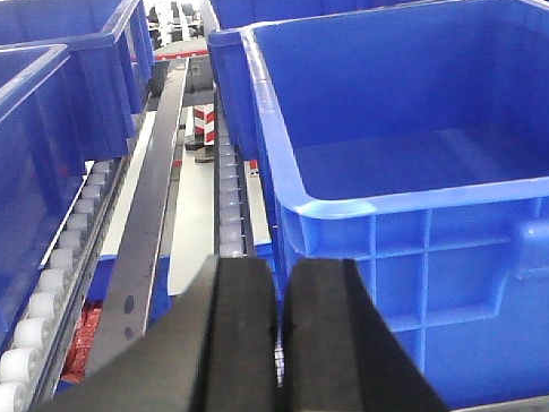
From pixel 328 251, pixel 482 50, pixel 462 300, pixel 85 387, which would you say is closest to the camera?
pixel 85 387

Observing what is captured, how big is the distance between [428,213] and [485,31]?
18.44 inches

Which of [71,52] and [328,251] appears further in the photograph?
[71,52]

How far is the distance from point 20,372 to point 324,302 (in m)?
0.389

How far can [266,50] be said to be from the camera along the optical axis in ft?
2.044

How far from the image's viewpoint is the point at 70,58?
0.700 meters

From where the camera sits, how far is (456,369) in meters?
0.328

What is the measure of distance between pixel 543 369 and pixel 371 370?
30.0 centimetres

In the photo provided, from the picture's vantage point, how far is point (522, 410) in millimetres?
327

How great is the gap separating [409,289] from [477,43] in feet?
1.526

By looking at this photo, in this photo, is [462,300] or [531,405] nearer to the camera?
[462,300]

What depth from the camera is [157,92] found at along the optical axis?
39.93 inches

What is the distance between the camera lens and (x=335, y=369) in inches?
3.34

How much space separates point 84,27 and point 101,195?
1.517ft

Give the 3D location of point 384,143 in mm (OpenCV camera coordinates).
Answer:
(135, -77, 685)

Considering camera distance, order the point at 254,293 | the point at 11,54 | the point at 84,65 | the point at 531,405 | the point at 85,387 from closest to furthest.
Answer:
the point at 85,387, the point at 254,293, the point at 531,405, the point at 11,54, the point at 84,65

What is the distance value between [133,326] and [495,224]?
10.97 inches

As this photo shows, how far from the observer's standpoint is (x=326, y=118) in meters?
0.675

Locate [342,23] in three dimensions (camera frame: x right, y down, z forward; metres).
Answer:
(0.077, -0.208, 0.626)

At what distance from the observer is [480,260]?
28.5 cm

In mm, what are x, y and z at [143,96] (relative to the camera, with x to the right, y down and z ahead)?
(-220, -183, 921)

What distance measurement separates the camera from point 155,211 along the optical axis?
23.54 inches

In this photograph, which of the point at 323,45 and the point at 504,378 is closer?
the point at 504,378
